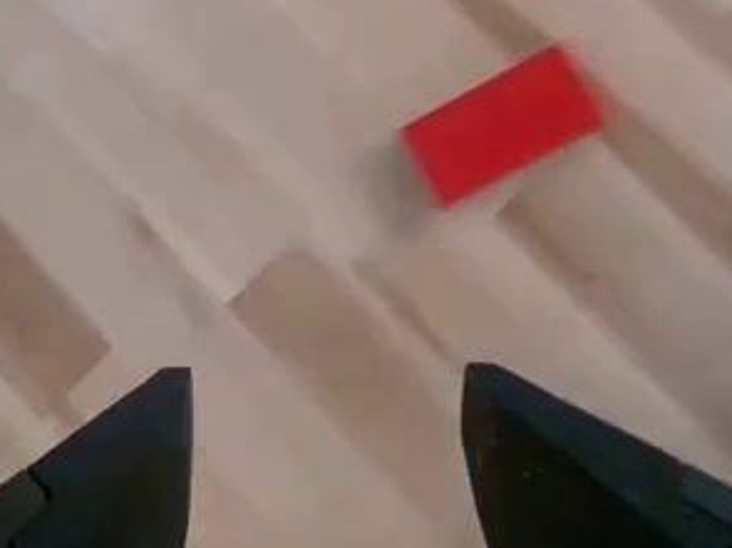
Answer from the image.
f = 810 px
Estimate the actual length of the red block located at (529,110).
Approximately 0.057m.
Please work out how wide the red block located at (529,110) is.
Around 0.030m across.
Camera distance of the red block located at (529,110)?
Roughly 0.267m from the viewpoint.
